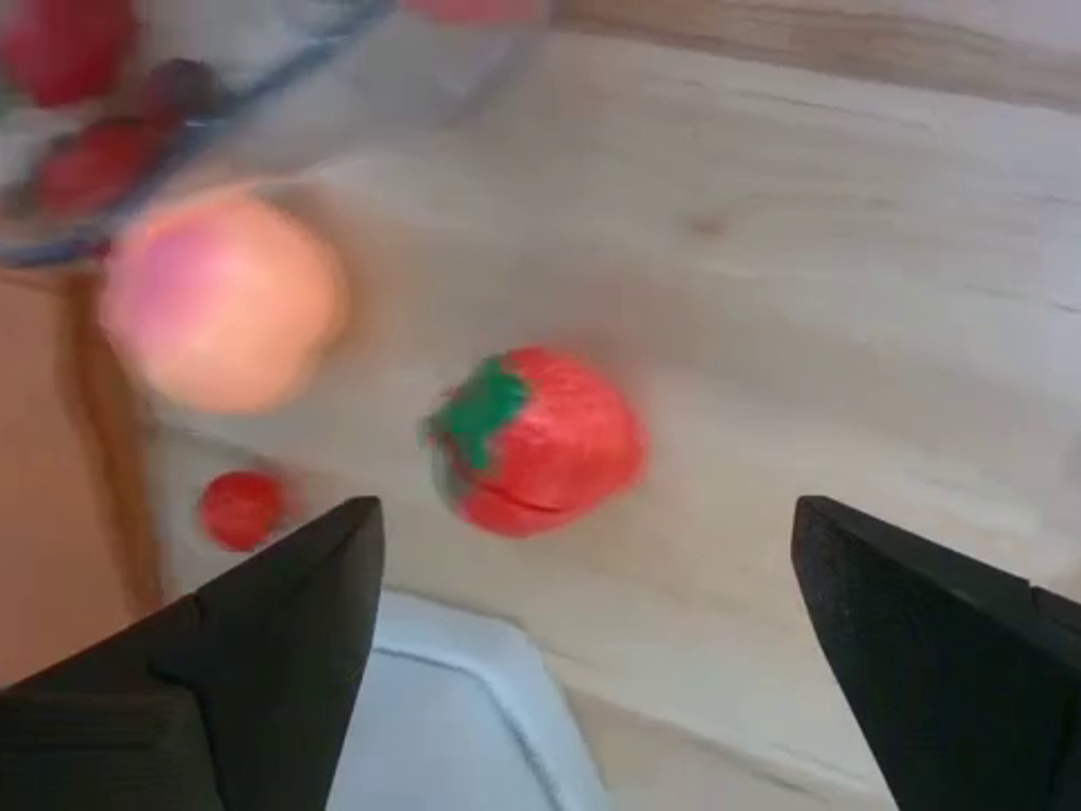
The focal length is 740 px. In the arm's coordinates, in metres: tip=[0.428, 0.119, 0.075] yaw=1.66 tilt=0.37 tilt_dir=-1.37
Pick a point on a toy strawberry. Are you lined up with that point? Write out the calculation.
Toy strawberry: pixel (534, 429)
Spot straight below the gripper: (702, 362)
Offset right in the picture ≈ -0.028 m
Offset up in the picture ≈ -0.005 m
Picture right, in the arm's axes = (cos(yaw), sin(yaw)) = (cos(1.66), sin(1.66)) = (-0.089, 0.996)
Picture up, in the arm's axes = (-sin(yaw), cos(yaw)) = (-0.996, -0.089)
Move = offset right × picture right + offset up × picture up = -0.028 × (-0.089, 0.996) + (-0.005) × (-0.996, -0.089) = (0.007, -0.027) m
Target = tip + move = (0.428, 0.119) + (0.007, -0.027) = (0.435, 0.092) m
Length of the move = √(0.007² + (-0.027)²) = 0.028 m
Lined up (within 0.02 m)? 0.028 ≥ 0.02, so no
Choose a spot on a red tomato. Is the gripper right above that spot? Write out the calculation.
Red tomato: pixel (64, 41)
Spot straight below the gripper: (702, 362)
Offset right in the picture ≈ -0.157 m
Offset up in the picture ≈ 0.072 m
Picture right, in the arm's axes = (cos(yaw), sin(yaw)) = (cos(1.66), sin(1.66)) = (-0.089, 0.996)
Picture up, in the arm's axes = (-sin(yaw), cos(yaw)) = (-0.996, -0.089)
Move = offset right × picture right + offset up × picture up = -0.157 × (-0.089, 0.996) + 0.072 × (-0.996, -0.089) = (-0.058, -0.163) m
Target = tip + move = (0.428, 0.119) + (-0.058, -0.163) = (0.370, -0.044) m
Length of the move = √((-0.058)² + (-0.163)²) = 0.173 m
Lined up (within 0.02 m)? 0.173 ≥ 0.02, so no
